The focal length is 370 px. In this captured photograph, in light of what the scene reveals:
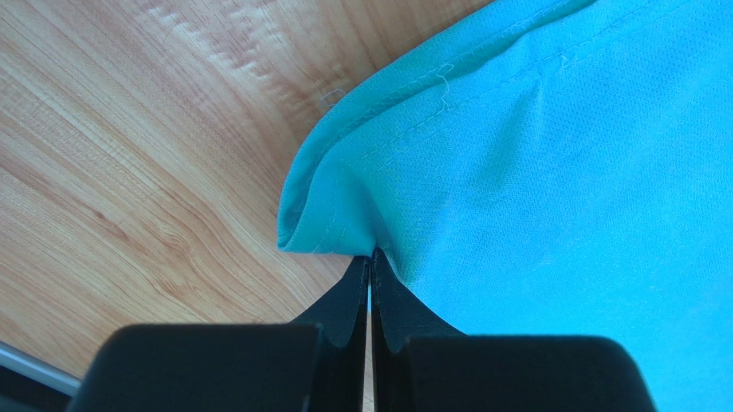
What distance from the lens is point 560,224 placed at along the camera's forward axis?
0.495 ft

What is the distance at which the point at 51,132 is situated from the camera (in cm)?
11.3

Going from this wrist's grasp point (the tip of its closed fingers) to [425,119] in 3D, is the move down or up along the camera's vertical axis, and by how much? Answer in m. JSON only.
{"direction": "up", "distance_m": 0.049}

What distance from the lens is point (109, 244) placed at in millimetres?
137

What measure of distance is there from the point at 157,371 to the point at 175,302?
14.3 centimetres

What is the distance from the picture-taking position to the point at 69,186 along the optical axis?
123mm

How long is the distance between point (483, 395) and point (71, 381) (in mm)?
221

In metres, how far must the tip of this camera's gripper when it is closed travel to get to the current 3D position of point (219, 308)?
0.070

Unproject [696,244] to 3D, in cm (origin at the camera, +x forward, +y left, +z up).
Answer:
(16.4, -14.5, -1.5)

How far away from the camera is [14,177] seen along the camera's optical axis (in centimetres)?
11.9

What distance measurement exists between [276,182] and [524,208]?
95 millimetres

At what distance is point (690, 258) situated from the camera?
0.168 meters

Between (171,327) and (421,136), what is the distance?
0.105 m

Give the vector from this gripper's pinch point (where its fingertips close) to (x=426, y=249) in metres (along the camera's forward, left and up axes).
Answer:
(0.001, -0.023, 0.003)

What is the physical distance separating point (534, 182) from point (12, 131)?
17.3 cm

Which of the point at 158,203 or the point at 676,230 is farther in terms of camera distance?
the point at 676,230

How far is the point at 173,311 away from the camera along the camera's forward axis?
158mm

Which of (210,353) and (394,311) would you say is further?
(394,311)

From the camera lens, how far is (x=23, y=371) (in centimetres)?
16.8

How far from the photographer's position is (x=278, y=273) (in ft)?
0.503

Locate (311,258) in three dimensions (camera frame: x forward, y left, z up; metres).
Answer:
(0.150, 0.024, -0.020)

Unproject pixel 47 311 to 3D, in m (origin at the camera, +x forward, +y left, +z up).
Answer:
(0.151, 0.134, -0.042)

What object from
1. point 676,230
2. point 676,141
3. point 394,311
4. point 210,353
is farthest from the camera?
point 676,230

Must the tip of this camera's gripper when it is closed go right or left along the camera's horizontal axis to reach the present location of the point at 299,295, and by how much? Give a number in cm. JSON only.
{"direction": "left", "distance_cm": 3.1}

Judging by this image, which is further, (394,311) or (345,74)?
(345,74)

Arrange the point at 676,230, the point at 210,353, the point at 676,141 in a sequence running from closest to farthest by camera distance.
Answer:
the point at 210,353 → the point at 676,141 → the point at 676,230

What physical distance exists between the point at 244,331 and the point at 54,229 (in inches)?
5.57
